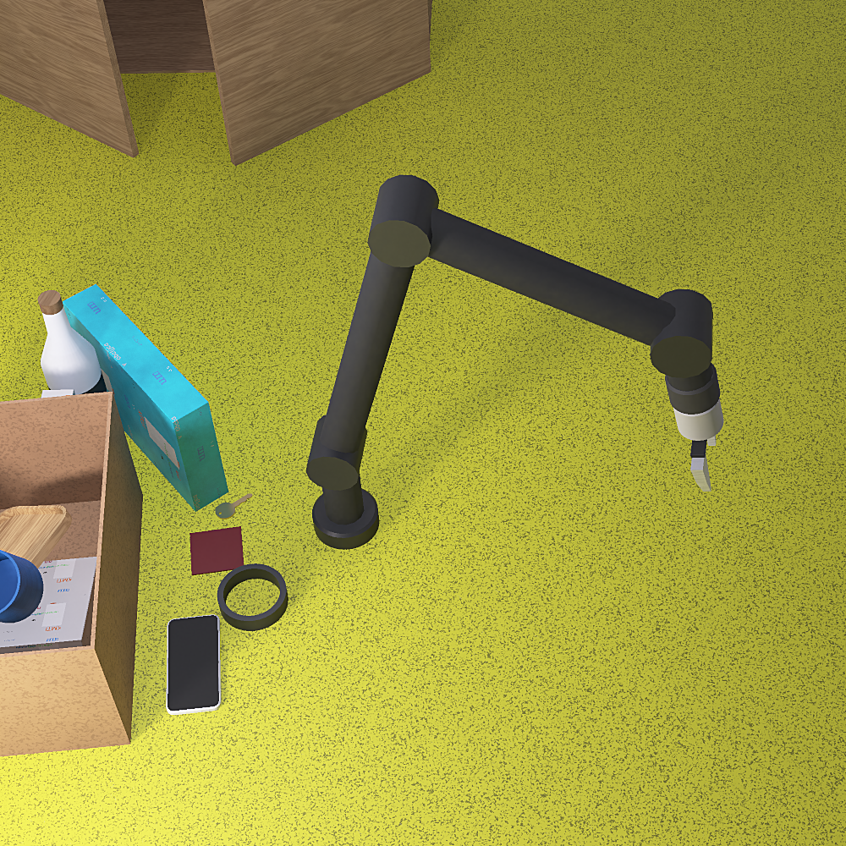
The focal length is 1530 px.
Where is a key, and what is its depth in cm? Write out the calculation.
Pixel: (230, 508)
Endpoints: (217, 514), (251, 497)
Size in the image = sqrt((251 - 217)^2 + (514 - 497)^2) = 38 px
Physical size ≈ 5.4 cm
Depth = focal length * physical size / size in the image = 1530 * 5.4 / 38 = 217.4 cm
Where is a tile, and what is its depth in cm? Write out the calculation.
Pixel: (216, 551)
Endpoints: (190, 554), (242, 547)
Size in the image = sqrt((242 - 190)^2 + (554 - 547)^2) = 52 px
Physical size ≈ 7.2 cm
Depth = focal length * physical size / size in the image = 1530 * 7.2 / 52 = 211.8 cm
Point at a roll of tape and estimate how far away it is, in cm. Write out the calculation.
Pixel: (245, 575)
Endpoints: (218, 604), (286, 590)
Size in the image = sqrt((286 - 218)^2 + (604 - 590)^2) = 69 px
Physical size ≈ 9.1 cm
Depth = focal length * physical size / size in the image = 1530 * 9.1 / 69 = 201.8 cm
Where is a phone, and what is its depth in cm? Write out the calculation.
Pixel: (194, 665)
Endpoints: (167, 665), (220, 664)
Size in the image = sqrt((220 - 167)^2 + (665 - 664)^2) = 53 px
Physical size ≈ 6.9 cm
Depth = focal length * physical size / size in the image = 1530 * 6.9 / 53 = 199.2 cm
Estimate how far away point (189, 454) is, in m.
2.064
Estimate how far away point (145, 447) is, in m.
2.199
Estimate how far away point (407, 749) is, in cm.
189.0
